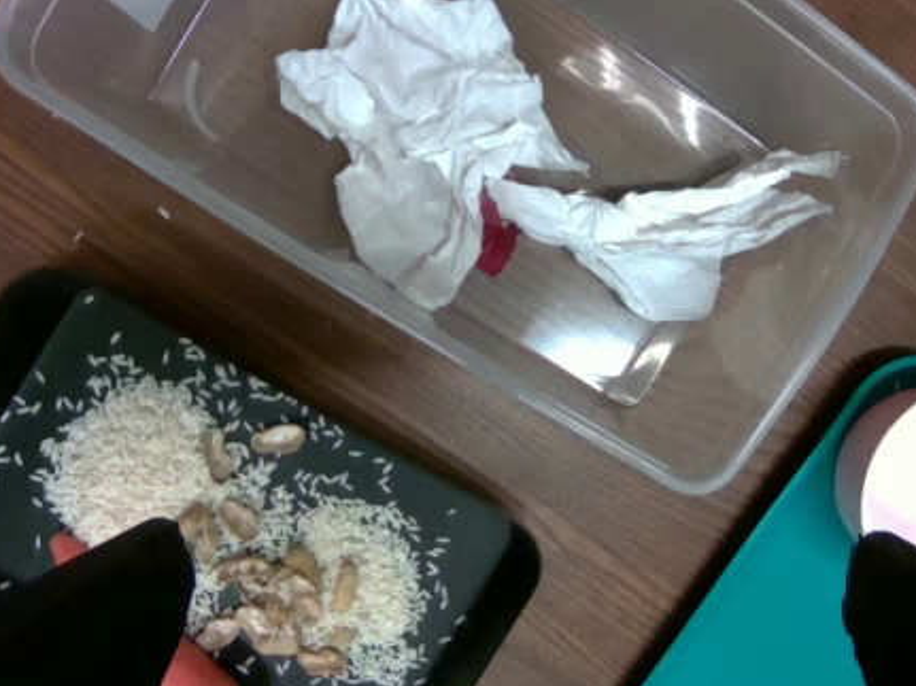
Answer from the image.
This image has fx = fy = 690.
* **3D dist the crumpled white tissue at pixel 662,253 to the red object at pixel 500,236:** 8.0 cm
